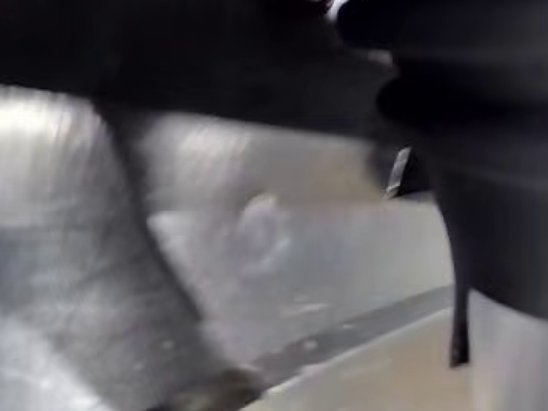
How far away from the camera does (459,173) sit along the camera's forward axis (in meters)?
0.063

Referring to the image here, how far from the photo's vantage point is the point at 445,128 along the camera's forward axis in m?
0.062

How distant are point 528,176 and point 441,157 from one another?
11 mm

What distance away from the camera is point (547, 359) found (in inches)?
2.54

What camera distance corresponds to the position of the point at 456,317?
7.8cm

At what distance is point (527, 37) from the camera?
5.1 centimetres

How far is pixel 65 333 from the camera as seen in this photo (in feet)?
0.353

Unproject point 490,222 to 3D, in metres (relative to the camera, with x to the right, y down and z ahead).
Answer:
(0.027, 0.002, 0.063)

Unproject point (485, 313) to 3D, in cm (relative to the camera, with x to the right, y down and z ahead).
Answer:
(3.0, 1.5, 6.9)

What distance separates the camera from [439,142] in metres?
0.063

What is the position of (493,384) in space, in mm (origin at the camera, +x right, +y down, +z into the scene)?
(32, 26, 72)

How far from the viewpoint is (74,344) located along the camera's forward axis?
0.109 meters

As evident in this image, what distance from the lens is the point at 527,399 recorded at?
0.223 feet

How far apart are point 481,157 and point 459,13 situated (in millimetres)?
17
